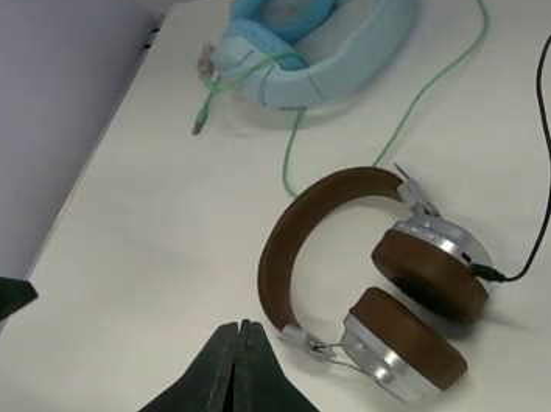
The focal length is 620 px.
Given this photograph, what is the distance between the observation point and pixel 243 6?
2.099 ft

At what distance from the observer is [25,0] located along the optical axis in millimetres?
813

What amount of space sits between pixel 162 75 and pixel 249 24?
272 millimetres

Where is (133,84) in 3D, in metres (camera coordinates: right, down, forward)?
(-0.196, -0.165, 0.856)

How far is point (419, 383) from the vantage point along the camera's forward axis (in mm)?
361

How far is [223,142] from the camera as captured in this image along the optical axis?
2.205ft

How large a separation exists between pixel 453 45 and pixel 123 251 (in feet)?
1.30

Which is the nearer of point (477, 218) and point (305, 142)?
point (477, 218)

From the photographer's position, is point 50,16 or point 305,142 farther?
point 50,16

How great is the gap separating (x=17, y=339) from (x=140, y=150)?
0.27 metres

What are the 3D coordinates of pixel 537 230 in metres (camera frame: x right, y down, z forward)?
(0.177, 0.017, 0.418)

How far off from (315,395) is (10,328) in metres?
0.46

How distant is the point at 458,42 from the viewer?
0.55 m

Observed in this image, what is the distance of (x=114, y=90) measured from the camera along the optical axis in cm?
91.5

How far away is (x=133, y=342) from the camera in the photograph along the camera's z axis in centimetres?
59.6

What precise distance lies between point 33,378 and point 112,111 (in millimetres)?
416

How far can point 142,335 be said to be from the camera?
0.59 m

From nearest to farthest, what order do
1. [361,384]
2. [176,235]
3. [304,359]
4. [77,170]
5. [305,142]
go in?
[361,384] < [304,359] < [305,142] < [176,235] < [77,170]

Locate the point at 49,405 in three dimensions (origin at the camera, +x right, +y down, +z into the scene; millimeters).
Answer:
(-238, 209, 624)

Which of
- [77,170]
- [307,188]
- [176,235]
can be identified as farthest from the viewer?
[77,170]

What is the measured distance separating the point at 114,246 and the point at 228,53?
0.842ft

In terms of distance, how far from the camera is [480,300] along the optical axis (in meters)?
0.38

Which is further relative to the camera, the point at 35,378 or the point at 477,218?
the point at 35,378
